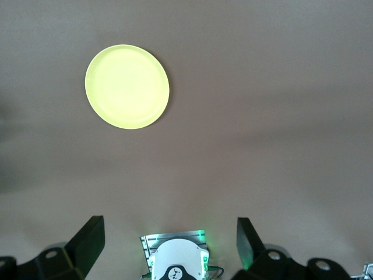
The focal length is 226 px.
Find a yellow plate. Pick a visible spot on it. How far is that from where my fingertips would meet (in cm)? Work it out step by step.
Where the fingertips would meet: pixel (173, 223), depth ≈ 16.4 cm
Yellow plate: pixel (127, 85), depth ≈ 50.5 cm
Forward = object depth - fingertip depth = 50.5 - 16.4 = 34.1 cm
Right of the fingertips ≈ -12.5 cm
Down from the fingertips ≈ -18.3 cm
Total distance = √(forward² + right² + down²) = √(34.1² + (-12.5)² + (-18.3)²) = 40.7 cm
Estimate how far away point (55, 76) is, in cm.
49.8
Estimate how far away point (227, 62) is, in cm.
49.4
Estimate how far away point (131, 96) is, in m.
0.514
